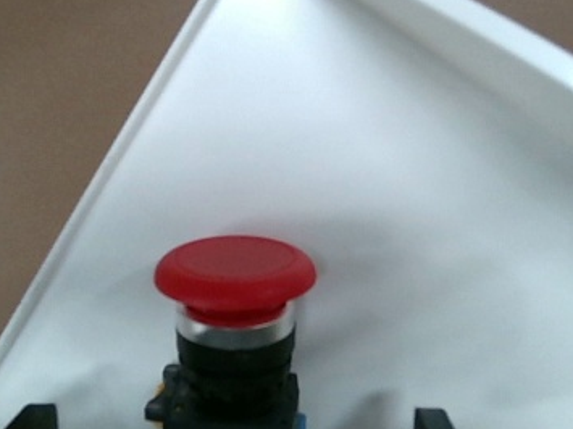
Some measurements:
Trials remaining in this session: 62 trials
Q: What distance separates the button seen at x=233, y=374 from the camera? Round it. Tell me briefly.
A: The button seen at x=233, y=374 is at a depth of 15cm.
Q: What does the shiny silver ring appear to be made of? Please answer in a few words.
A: Metal, by appearance
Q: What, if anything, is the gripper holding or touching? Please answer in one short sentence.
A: The gripper does not appear to be holding anything.
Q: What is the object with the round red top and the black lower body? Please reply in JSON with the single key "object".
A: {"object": "push button"}
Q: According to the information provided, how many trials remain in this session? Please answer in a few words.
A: 62 trials
